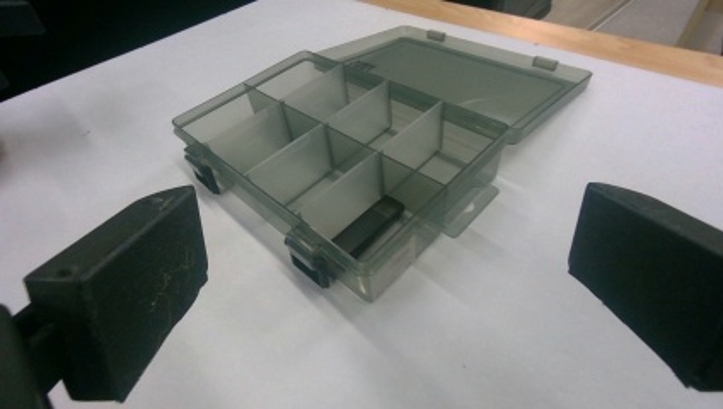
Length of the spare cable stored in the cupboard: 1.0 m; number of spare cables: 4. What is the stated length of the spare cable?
The stated length is 1.0 m.
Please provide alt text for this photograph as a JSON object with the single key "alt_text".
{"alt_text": "An open, translucent compartment box on a white surface, seen between two dark gripper fingers."}
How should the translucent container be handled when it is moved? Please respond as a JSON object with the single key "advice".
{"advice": "Keep the container level and grip its body rather than the open lid, so that the hinges are not strained and the contents do not spill."}
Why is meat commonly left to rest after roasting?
Resting allows the juices to redistribute, so that less liquid is lost when the meat is carved.
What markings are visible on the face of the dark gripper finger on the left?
The face of the left finger bears light scratches and scuff marks.
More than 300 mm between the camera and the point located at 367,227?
No
